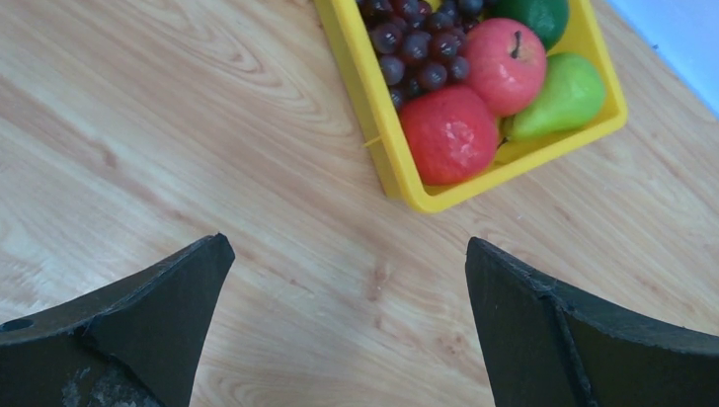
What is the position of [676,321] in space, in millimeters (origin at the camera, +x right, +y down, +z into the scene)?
(352, 131, 484)

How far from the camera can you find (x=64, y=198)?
0.258 meters

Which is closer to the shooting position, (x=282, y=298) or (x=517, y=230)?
(x=282, y=298)

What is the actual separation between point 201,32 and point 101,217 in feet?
0.484

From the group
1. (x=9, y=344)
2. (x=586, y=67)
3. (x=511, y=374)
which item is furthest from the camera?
(x=586, y=67)

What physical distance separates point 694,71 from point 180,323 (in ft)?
2.213

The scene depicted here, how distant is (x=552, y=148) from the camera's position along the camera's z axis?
34.7 cm

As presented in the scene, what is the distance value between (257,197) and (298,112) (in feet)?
0.242

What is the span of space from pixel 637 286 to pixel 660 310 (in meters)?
0.044

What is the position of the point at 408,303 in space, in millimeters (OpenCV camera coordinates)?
(39, 81, 350)

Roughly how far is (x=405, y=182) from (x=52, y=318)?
23.1cm

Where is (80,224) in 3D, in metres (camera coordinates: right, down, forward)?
(-0.175, 0.013, 0.260)

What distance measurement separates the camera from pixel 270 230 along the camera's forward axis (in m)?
0.309

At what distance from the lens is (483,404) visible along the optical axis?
36.9 centimetres

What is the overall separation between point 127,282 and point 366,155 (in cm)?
26.2

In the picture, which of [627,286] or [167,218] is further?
[627,286]

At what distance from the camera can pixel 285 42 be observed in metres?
0.329

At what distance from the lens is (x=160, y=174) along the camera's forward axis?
0.282 meters

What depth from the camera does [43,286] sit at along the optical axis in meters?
0.249

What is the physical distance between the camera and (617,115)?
38.6cm

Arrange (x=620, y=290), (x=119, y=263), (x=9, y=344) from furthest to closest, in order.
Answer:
(x=620, y=290)
(x=119, y=263)
(x=9, y=344)

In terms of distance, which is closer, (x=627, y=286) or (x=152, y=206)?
(x=152, y=206)

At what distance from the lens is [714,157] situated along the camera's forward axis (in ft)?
1.801
